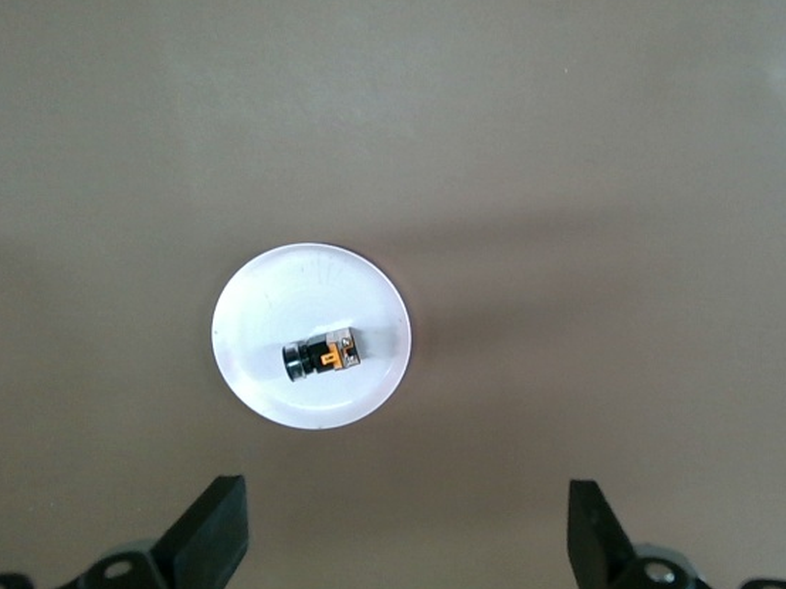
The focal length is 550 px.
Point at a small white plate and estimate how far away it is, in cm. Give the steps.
Location: (298, 291)
Edge pixels: (212, 335), (410, 335)
Size in pixels = 410 - 212 = 198 px
Physical size ~ 18.6 cm
Depth = focal length * physical size / size in pixels = 550 * 18.6 / 198 = 51.7 cm
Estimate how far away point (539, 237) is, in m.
0.534
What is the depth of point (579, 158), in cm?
51.9
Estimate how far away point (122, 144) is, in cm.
48.0
